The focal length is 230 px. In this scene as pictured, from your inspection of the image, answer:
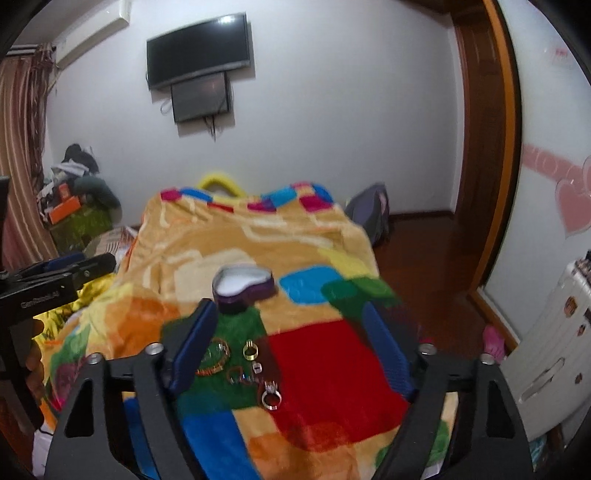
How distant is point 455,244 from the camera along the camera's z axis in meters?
1.445

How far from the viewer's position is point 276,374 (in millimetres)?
227

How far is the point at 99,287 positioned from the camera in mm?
521

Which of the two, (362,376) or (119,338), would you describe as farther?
(119,338)

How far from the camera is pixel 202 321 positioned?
9.1cm

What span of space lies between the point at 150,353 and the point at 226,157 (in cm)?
160.0

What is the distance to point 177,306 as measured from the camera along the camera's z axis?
34.2 cm

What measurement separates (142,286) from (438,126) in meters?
2.141

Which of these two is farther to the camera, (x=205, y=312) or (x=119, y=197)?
(x=119, y=197)

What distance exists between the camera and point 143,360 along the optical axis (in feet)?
0.203

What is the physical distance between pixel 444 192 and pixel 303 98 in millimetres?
1503

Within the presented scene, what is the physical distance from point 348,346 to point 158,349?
23.5cm

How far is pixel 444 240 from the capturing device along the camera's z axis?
4.955ft

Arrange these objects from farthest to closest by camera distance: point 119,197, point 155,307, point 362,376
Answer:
point 119,197 > point 155,307 > point 362,376

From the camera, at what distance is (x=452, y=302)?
0.989 meters

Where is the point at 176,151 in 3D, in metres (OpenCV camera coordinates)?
(-0.805, -0.672, 1.406)

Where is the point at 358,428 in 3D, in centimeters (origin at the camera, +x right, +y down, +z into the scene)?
(6.9, 18.0, 16.2)

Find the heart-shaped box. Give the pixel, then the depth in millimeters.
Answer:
(244, 286), 328 millimeters
